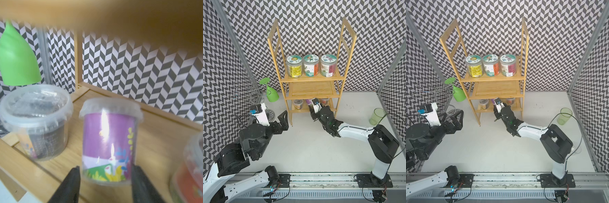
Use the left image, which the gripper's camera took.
1. Estimate depth: the purple seed container at pixel [110, 140]. (in cm) Digits only.
9.4
2. How much higher or lower than the tool line is the purple seed container at pixel [110, 140], as seen by the wrist camera, in cm? Digits only. Positive means down.
-2.1
